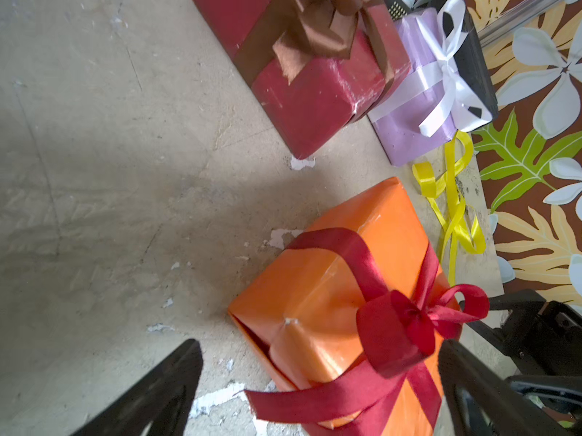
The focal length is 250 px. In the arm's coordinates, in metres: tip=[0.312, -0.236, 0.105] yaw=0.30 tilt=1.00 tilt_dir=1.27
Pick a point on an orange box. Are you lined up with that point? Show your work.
Orange box: pixel (293, 314)
Going straight down, the gripper lands at: (300, 348)
Gap right in the image ≈ -0.005 m
Gap up in the image ≈ 0.013 m
Image right, in the arm's axes = (cos(yaw), sin(yaw)) = (cos(0.30), sin(0.30)) = (0.955, 0.296)
Image up, in the arm's axes = (-sin(yaw), cos(yaw)) = (-0.296, 0.955)
Move = gap right × image right + gap up × image up = -0.005 × (0.955, 0.296) + 0.013 × (-0.296, 0.955) = (-0.009, 0.011) m
Target = tip + move = (0.312, -0.236) + (-0.009, 0.011) = (0.303, -0.225) m
Length of the move = √((-0.009)² + 0.011²) = 0.014 m
Lined up (within 0.02 m)? 0.014 < 0.02, so yes
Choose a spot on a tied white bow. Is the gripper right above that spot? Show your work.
Tied white bow: pixel (460, 99)
Going straight down, the gripper lands at: (300, 348)
Gap right in the image ≈ 0.204 m
Gap up in the image ≈ 0.223 m
Image right, in the arm's axes = (cos(yaw), sin(yaw)) = (cos(0.30), sin(0.30)) = (0.955, 0.296)
Image up, in the arm's axes = (-sin(yaw), cos(yaw)) = (-0.296, 0.955)
Move = gap right × image right + gap up × image up = 0.204 × (0.955, 0.296) + 0.223 × (-0.296, 0.955) = (0.129, 0.273) m
Target = tip + move = (0.312, -0.236) + (0.129, 0.273) = (0.441, 0.037) m
Length of the move = √(0.129² + 0.273²) = 0.302 m
Lined up (within 0.02 m)? 0.302 ≥ 0.02, so no
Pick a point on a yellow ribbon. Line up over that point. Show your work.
Yellow ribbon: pixel (455, 233)
Going straight down, the gripper lands at: (300, 348)
Gap right in the image ≈ 0.378 m
Gap up in the image ≈ 0.114 m
Image right, in the arm's axes = (cos(yaw), sin(yaw)) = (cos(0.30), sin(0.30)) = (0.955, 0.296)
Image up, in the arm's axes = (-sin(yaw), cos(yaw)) = (-0.296, 0.955)
Move = gap right × image right + gap up × image up = 0.378 × (0.955, 0.296) + 0.114 × (-0.296, 0.955) = (0.327, 0.221) m
Target = tip + move = (0.312, -0.236) + (0.327, 0.221) = (0.639, -0.015) m
Length of the move = √(0.327² + 0.221²) = 0.395 m
Lined up before moving (within 0.02 m)? 0.395 ≥ 0.02, so no
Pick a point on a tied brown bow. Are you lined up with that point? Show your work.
Tied brown bow: pixel (283, 32)
Going straight down, the gripper lands at: (300, 348)
Gap right in the image ≈ -0.012 m
Gap up in the image ≈ 0.172 m
Image right, in the arm's axes = (cos(yaw), sin(yaw)) = (cos(0.30), sin(0.30)) = (0.955, 0.296)
Image up, in the arm's axes = (-sin(yaw), cos(yaw)) = (-0.296, 0.955)
Move = gap right × image right + gap up × image up = -0.012 × (0.955, 0.296) + 0.172 × (-0.296, 0.955) = (-0.062, 0.161) m
Target = tip + move = (0.312, -0.236) + (-0.062, 0.161) = (0.250, -0.075) m
Length of the move = √((-0.062)² + 0.161²) = 0.173 m
Lined up (within 0.02 m)? 0.173 ≥ 0.02, so no
